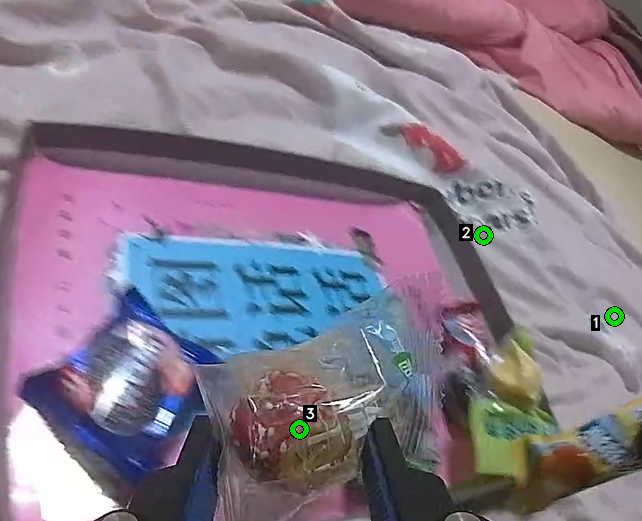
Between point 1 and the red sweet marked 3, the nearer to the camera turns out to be the red sweet marked 3.
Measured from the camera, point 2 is 407 mm away.
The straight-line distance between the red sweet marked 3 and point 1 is 432 mm.
